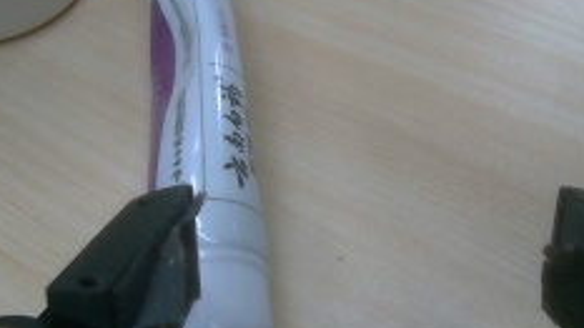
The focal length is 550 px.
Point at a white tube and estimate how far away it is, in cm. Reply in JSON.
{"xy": [204, 146], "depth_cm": 13.2}
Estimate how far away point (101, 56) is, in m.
0.204
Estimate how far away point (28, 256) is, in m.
0.156
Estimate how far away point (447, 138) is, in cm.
16.7
